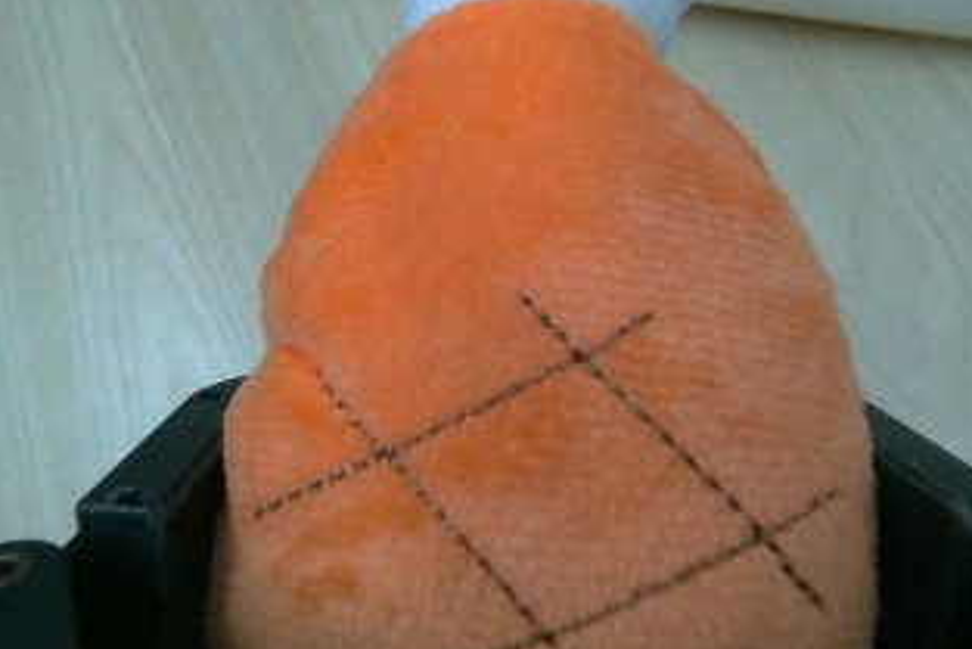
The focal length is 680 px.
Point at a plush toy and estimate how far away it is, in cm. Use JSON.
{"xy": [548, 541], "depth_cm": 5.5}
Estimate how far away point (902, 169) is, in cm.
17.6
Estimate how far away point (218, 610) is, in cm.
6.7
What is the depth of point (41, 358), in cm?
17.6
